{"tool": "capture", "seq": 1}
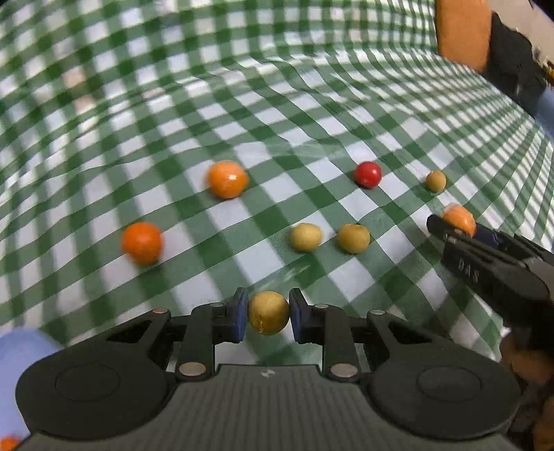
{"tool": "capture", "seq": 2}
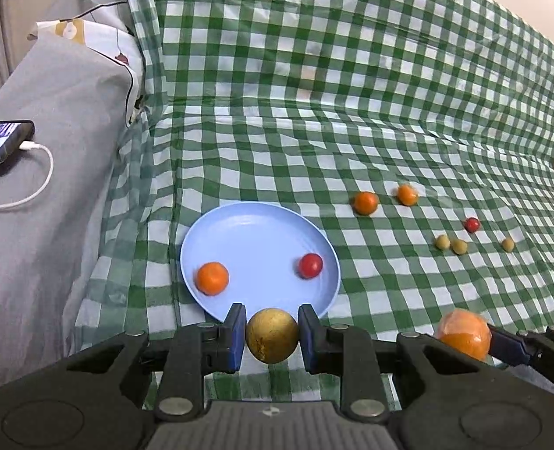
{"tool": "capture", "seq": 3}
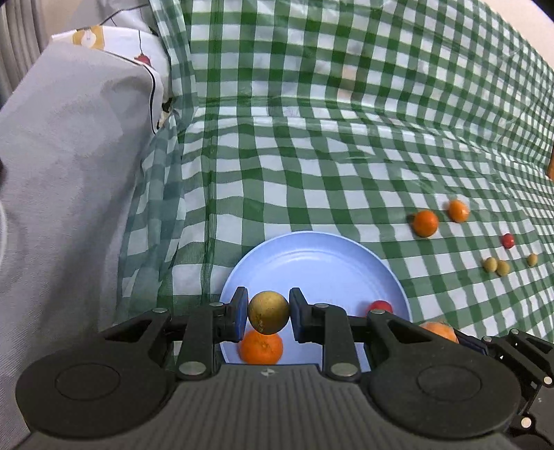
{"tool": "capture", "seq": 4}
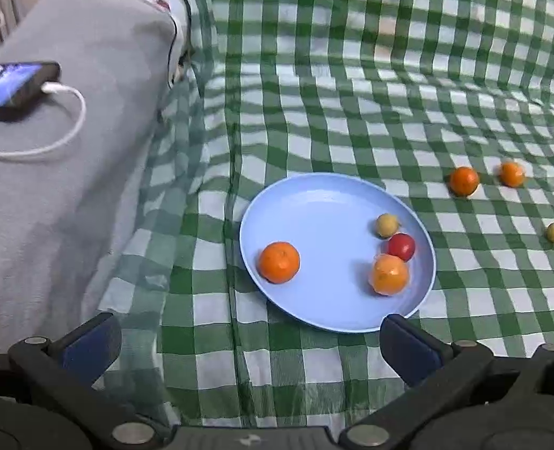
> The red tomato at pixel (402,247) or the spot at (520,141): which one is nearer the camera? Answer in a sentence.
For the red tomato at pixel (402,247) versus the spot at (520,141), closer to the camera is the red tomato at pixel (402,247).
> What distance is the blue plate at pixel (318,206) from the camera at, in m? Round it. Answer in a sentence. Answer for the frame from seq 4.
The blue plate at pixel (318,206) sits 0.43 metres from the camera.
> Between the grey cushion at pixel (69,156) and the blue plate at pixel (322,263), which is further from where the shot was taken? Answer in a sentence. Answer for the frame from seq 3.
Of the blue plate at pixel (322,263) and the grey cushion at pixel (69,156), the one sitting further away is the blue plate.
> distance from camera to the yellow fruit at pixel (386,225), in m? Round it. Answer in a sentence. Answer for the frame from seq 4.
The depth of the yellow fruit at pixel (386,225) is 0.41 metres.
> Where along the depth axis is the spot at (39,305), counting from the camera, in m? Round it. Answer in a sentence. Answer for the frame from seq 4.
The z-distance from the camera to the spot at (39,305) is 0.23 metres.
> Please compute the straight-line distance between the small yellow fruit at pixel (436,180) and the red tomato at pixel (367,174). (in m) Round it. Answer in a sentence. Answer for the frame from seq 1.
The red tomato at pixel (367,174) lies at a distance from the small yellow fruit at pixel (436,180) of about 0.09 metres.
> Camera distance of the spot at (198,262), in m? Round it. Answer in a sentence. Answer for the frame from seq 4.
The estimated depth of the spot at (198,262) from the camera is 0.37 metres.
